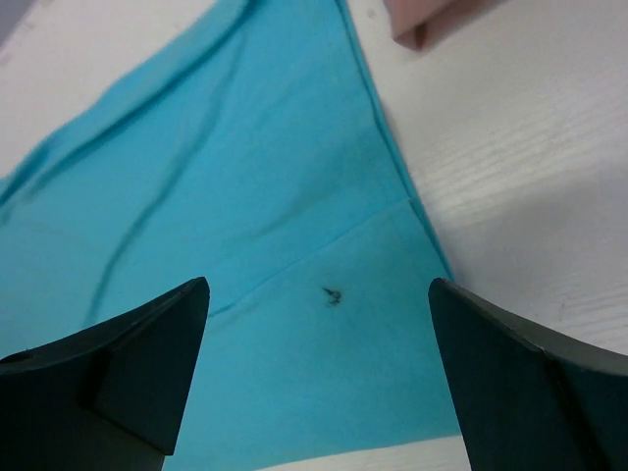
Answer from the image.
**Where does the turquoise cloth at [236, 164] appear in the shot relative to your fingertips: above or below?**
In the shot, the turquoise cloth at [236, 164] is above the fingertips.

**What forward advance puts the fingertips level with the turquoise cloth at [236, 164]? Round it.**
Something like 11 cm.

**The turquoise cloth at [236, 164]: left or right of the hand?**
Left, that's it.

